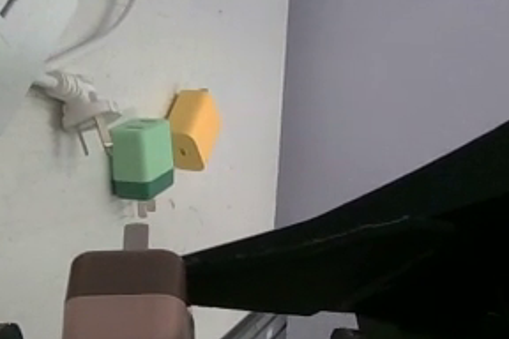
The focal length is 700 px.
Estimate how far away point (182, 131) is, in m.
0.487
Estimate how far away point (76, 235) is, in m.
0.416
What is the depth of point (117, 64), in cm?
43.1
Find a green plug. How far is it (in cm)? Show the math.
Location: (138, 152)
Edge pixels: (143, 119), (143, 200)
Size in the image = 200 − 119 = 81 px
Actual size ≈ 5.1 cm
Distance from the camera = focal length × actual size / size in the image = 700 × 5.1 / 81 = 44.1 cm
